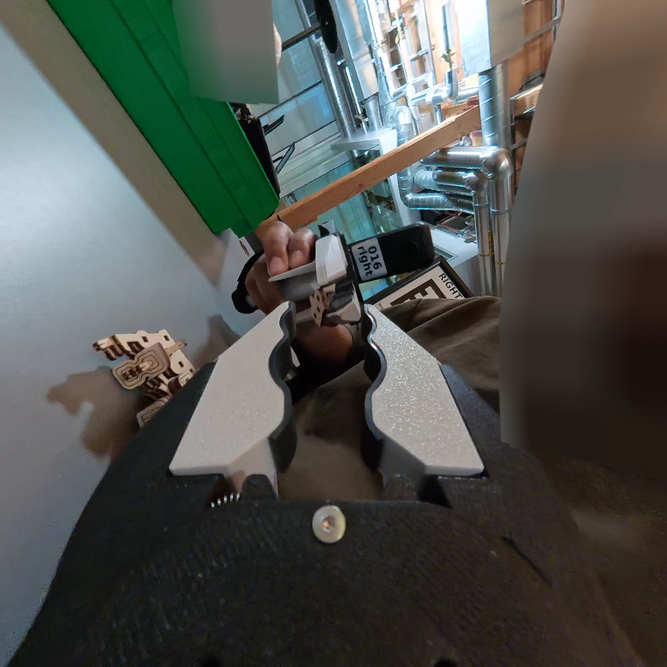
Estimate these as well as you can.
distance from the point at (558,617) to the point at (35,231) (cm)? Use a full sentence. The 3D distance between the point at (558,617) and the point at (35,231) comes to 20.3 cm.
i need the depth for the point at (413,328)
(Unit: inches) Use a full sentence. The camera is separated from the point at (413,328) by 16.6 in.
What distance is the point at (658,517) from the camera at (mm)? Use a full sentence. The camera is separated from the point at (658,517) by 165 mm.
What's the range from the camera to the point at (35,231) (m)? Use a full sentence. The distance between the lens and the point at (35,231) is 0.124 m.
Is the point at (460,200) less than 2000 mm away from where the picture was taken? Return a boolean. False
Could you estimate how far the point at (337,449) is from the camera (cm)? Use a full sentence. Relative to the camera, the point at (337,449) sits at a depth of 28.4 cm.
